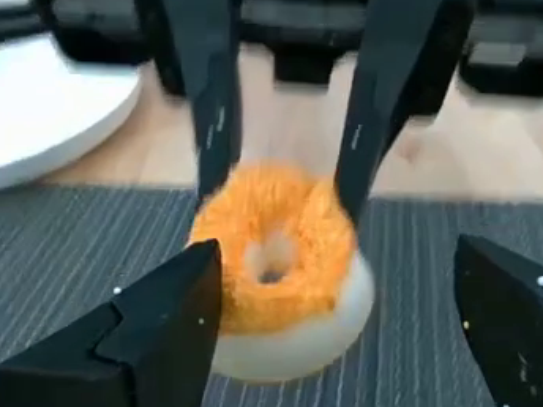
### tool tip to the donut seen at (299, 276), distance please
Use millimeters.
around 9 millimeters

